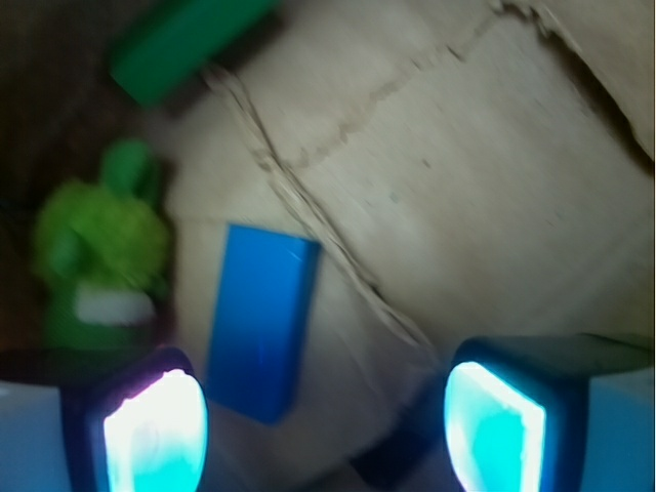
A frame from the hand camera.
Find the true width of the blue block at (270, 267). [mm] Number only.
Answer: 32
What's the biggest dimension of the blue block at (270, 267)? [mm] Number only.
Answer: 65
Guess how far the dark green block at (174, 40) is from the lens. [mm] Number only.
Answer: 110
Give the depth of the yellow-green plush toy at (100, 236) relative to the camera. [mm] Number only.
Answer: 108
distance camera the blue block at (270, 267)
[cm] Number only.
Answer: 11.5
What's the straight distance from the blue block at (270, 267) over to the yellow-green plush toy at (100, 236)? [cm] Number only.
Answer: 5.6
